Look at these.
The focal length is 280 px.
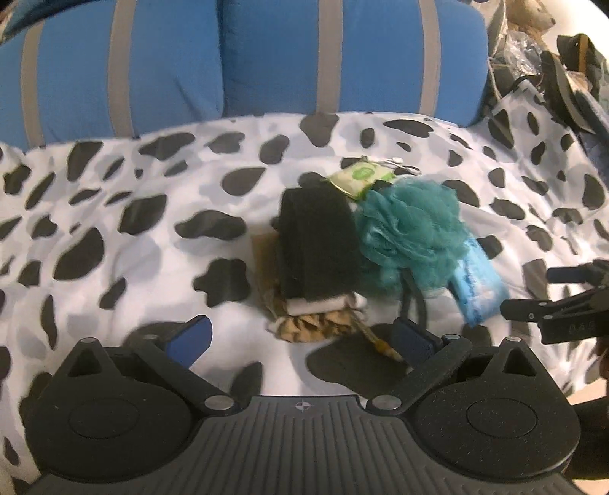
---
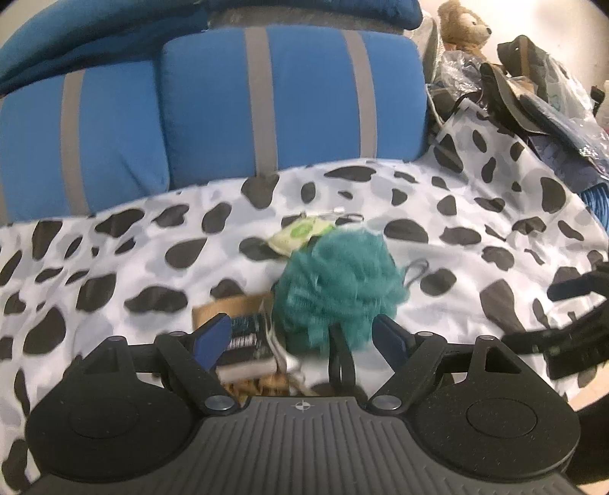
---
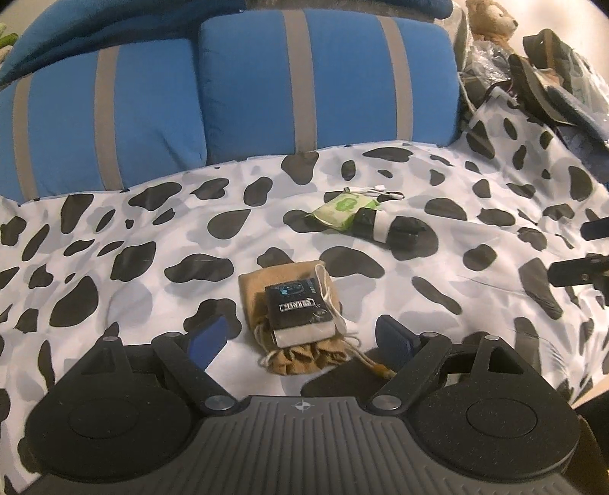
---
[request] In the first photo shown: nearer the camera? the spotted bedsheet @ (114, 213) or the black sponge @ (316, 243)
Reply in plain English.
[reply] When the spotted bedsheet @ (114, 213) and the black sponge @ (316, 243) are compared by distance to the camera, the closer is the black sponge.
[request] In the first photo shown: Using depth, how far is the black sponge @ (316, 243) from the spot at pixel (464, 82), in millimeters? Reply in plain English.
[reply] Between the black sponge @ (316, 243) and the spot at pixel (464, 82), the distance is 580mm.
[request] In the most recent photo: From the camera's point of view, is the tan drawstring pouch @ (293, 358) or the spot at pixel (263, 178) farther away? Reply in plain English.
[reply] Comparing the spot at pixel (263, 178) with the tan drawstring pouch @ (293, 358), the object at greater depth is the spot at pixel (263, 178).
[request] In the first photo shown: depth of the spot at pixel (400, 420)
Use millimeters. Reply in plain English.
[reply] Relative to the camera, the spot at pixel (400, 420) sits at a depth of 54mm.
